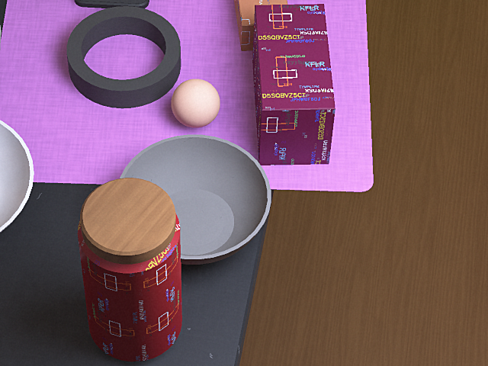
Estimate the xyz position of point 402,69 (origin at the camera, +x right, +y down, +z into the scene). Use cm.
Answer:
(24.0, -17.2, 217.2)

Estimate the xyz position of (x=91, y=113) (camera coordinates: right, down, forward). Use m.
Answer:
(-0.135, -0.061, 1.272)

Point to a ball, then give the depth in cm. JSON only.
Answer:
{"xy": [195, 103], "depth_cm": 123.3}

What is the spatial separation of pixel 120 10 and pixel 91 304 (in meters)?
0.344

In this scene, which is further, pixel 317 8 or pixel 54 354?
pixel 317 8

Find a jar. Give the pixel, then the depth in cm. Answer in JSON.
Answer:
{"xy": [131, 268], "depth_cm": 101.6}

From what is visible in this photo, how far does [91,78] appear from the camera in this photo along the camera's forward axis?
1265mm

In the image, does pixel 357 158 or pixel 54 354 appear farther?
pixel 357 158

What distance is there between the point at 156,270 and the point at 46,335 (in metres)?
0.156

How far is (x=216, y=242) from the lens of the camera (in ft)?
3.895

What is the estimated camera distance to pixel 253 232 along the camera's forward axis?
1.148m

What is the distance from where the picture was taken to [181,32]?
133.3 cm

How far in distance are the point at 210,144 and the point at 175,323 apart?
0.569 feet

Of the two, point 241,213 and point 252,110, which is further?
point 252,110

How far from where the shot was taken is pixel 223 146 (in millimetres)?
1205

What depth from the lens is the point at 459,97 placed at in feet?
7.025

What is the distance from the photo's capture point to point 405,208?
201.6 cm

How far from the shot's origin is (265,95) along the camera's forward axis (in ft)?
3.904

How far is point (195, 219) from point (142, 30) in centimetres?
21.4
